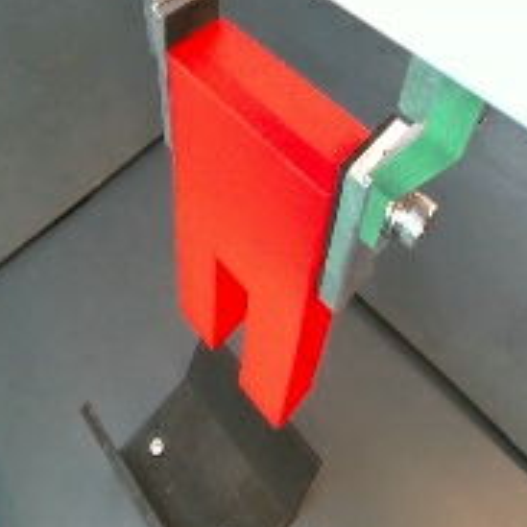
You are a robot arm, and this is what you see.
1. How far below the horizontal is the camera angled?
50 deg
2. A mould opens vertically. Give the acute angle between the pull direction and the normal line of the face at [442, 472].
0 deg
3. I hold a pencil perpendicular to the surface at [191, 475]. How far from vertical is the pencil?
1 deg
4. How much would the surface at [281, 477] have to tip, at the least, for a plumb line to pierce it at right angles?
52 deg
